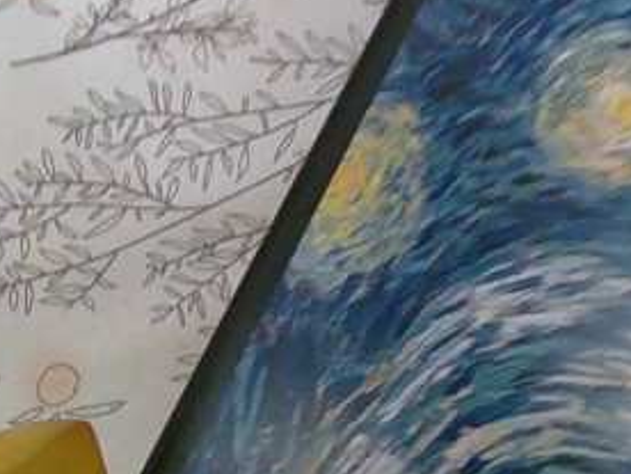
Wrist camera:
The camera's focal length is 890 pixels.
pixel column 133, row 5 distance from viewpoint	20 centimeters.
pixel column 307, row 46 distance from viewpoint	20 centimeters.
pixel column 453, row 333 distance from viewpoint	10 centimeters.
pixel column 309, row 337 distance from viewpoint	11 centimeters.
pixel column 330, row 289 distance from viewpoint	11 centimeters.
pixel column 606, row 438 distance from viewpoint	10 centimeters.
